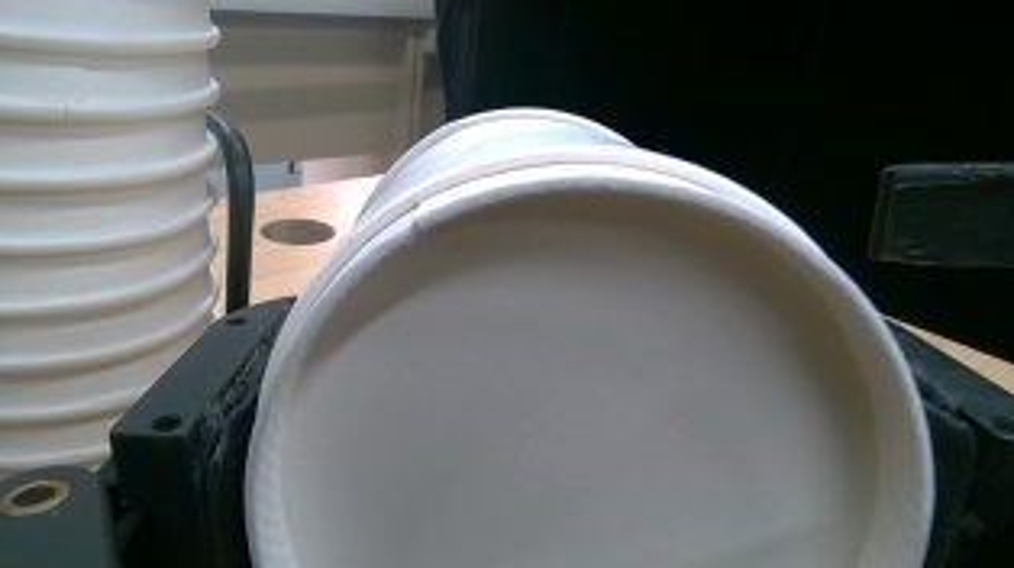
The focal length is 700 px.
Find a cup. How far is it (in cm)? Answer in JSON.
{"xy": [582, 434], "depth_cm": 7.2}
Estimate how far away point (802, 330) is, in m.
0.069
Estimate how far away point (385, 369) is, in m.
0.071
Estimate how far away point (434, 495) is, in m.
0.073
